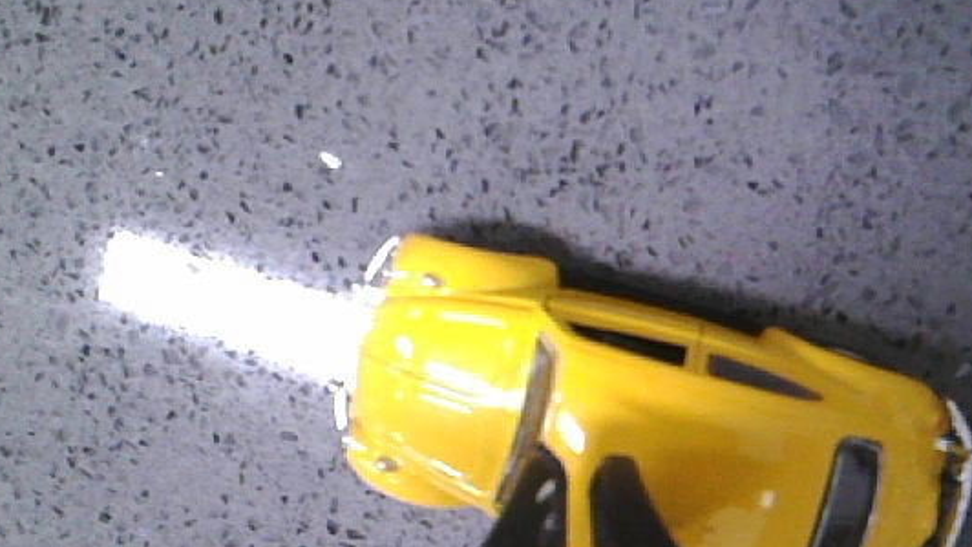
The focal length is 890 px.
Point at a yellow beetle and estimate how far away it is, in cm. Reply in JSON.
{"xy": [806, 472], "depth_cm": 13.8}
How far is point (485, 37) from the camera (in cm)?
17.5
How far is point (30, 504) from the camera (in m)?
0.195
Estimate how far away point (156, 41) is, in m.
0.184
